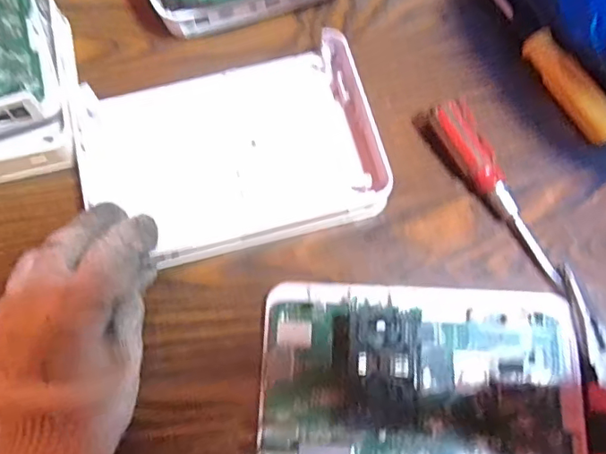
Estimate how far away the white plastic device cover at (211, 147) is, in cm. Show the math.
Edges: (81, 191), (375, 121)
Actual span parallel to the image plane ≈ 19.1 cm
Apparent span = √((375 − 81)² + (191 − 121)²) = 302 px
Focal length ≈ 520 px
Depth = focal length × actual span ÷ apparent span = 520 × 19.1 ÷ 302 = 32.9 cm
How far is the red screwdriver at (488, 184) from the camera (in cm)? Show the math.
Edges: (445, 101), (562, 291)
Actual span parallel to the image plane ≈ 13.6 cm
Apparent span = √((562 − 445)² + (291 − 101)²) = 223 px
Depth = focal length × actual span ÷ apparent span = 520 × 13.6 ÷ 223 = 31.7 cm
